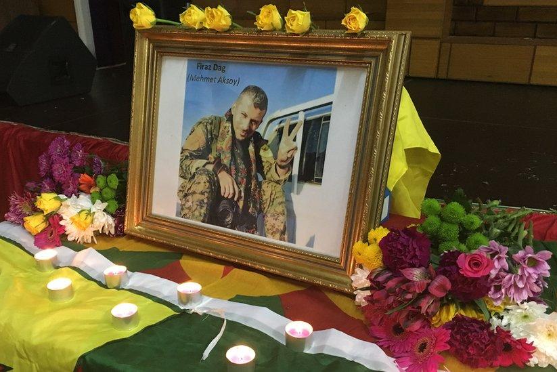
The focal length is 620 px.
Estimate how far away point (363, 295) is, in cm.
88.2
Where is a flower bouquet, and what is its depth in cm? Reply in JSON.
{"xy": [71, 197], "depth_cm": 115.8}
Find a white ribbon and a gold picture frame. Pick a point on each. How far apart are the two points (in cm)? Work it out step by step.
White ribbon: pixel (212, 305), depth ≈ 93.6 cm
Gold picture frame: pixel (275, 51), depth ≈ 95.2 cm
Gap across the image ≈ 40.1 cm
Depth gap = 95.2 - 93.6 = 1.6 cm
Total distance = √(gap across the image² + depth gap²) = √(40.1² + 1.6²) = 40.1 cm
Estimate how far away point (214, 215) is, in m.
1.032
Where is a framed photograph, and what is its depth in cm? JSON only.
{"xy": [264, 144], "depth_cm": 97.8}
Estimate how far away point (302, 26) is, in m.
0.910
